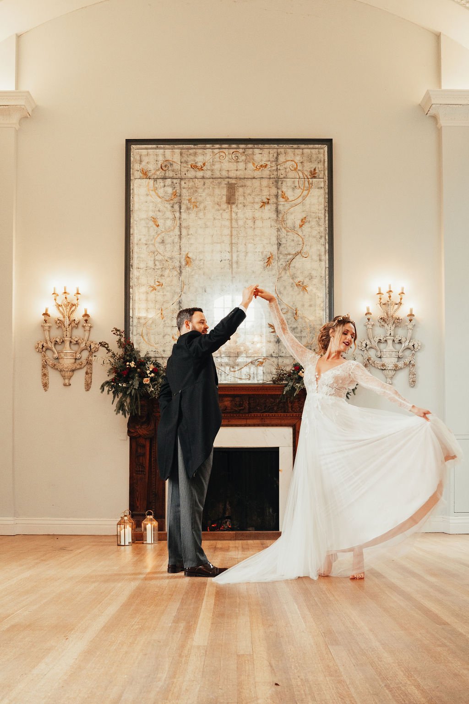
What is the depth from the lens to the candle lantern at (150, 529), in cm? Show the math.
Edges: (150, 510), (149, 543)
True size across the line of sight ≈ 30.3 cm
Size in the image = √((150 - 149)² + (543 - 510)²) = 33 px
Focal length ≈ 650 px
Depth = focal length · true size / size in the image = 650 · 30.3 / 33 = 596.8 cm
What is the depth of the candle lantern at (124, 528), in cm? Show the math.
Edges: (125, 510), (125, 545)
True size across the line of sight ≈ 31.8 cm
Size in the image = 545 - 510 = 35 px
Depth = focal length · true size / size in the image = 650 · 31.8 / 35 = 590.6 cm
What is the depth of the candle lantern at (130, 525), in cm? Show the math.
Edges: (129, 509), (130, 544)
True size across the line of sight ≈ 31.7 cm
Size in the image = √((130 - 129)² + (544 - 509)²) = 35 px
Depth = focal length · true size / size in the image = 650 · 31.7 / 35 = 588.7 cm
